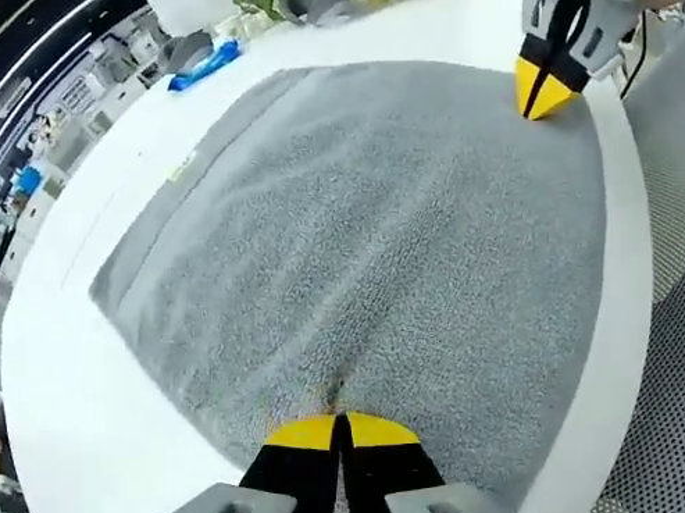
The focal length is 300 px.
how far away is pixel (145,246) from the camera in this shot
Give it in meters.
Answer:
0.227 meters
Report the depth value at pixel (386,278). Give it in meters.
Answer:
0.143 meters
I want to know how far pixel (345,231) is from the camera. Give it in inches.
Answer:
6.5 inches
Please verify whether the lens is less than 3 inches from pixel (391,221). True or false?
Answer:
false
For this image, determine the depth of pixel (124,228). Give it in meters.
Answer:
0.263 meters
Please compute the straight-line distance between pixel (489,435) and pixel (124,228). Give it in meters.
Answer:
0.366 meters
